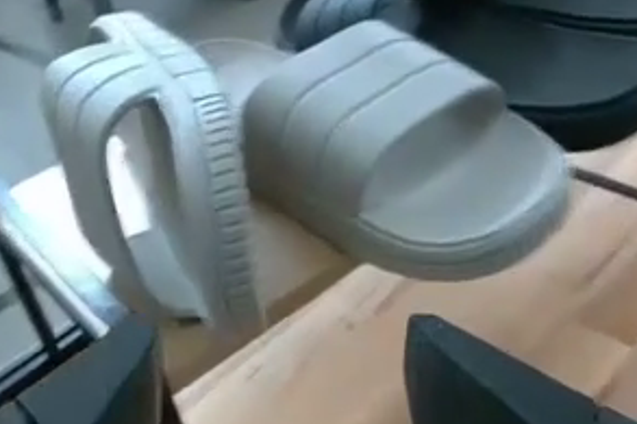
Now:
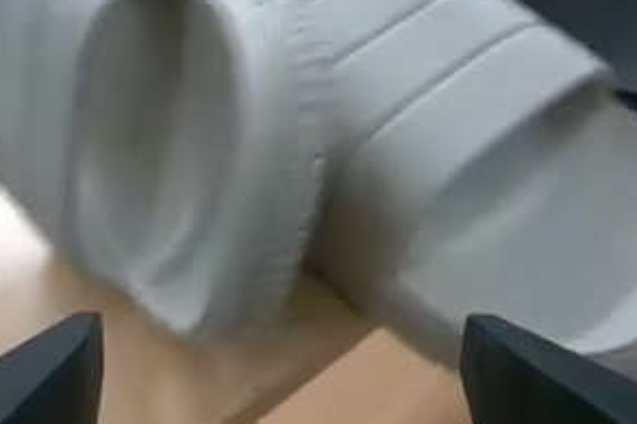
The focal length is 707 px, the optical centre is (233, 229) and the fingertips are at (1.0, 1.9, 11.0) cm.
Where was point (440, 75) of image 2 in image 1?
[377, 93]
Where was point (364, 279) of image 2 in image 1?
[337, 225]
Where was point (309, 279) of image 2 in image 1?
[307, 235]
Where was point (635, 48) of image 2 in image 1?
[527, 80]
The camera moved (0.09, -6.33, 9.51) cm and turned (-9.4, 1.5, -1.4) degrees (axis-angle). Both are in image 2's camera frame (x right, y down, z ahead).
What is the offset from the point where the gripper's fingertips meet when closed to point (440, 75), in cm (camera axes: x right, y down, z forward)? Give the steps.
Match in image 1: (377, 93)
Lens distortion: small
With the camera's turn undone = (377, 93) rotated by (9.4, -1.5, 1.4) degrees = (369, -28)
Shift in y = -28 - 75 = -103 px
Pixels from centre = -28 - 229 = -257 px
Depth = (focal length × move down - pixels from centre × move ahead) / shift = (707 × (-6.33) - (-257) × 9.51) / (-103) = (-4475.31 - (-2444.07)) / (-103) = -2031.24 / (-103) = 19.7 cm
Right of the camera = (x - centre x) × depth / focal length = (440 - 233) × 19.7 / 707 = 5.8 cm
Down from the camera = (y - centre y) × depth / focal length = (75 - 229) × 19.7 / 707 = -4.3 cm
Offset = (right, down, depth) - fingertips = (5.8, -4.3, 19.7) - (1.0, 1.9, 11.0) = (4.8, -6.2, 8.7) cm
Between the fingers? no
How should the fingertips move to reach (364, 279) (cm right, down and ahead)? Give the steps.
Match in image 1: (337, 225)
Lens distortion: small
With the camera's turn undone = (337, 225) rotated by (9.4, -1.5, 1.4) degrees = (321, 110)
Shift in y = 110 - 279 = -169 px
Pixels from centre = 110 - 229 = -119 px
Depth = (focal length × move down - pixels from centre × move ahead) / shift = (707 × (-6.33) - (-119) × 9.51) / (-169) = (-4475.31 - (-1131.69)) / (-169) = -3343.62 / (-169) = 19.8 cm
Right of the camera = (x - centre x) × depth / focal length = (364 - 233) × 19.8 / 707 = 3.7 cm
Down from the camera = (y - centre y) × depth / focal length = (279 - 229) × 19.8 / 707 = 1.4 cm
Offset = (right, down, depth) - fingertips = (3.7, 1.4, 19.8) - (1.0, 1.9, 11.0) = (2.7, -0.5, 8.8) cm
Between the fingers? no
